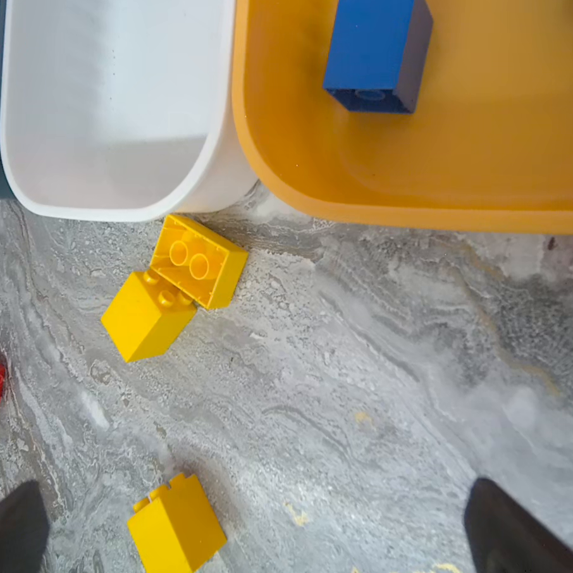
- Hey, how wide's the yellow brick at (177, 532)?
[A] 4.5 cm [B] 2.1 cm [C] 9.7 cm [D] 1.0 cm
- A
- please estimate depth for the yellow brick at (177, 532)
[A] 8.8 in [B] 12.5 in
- A
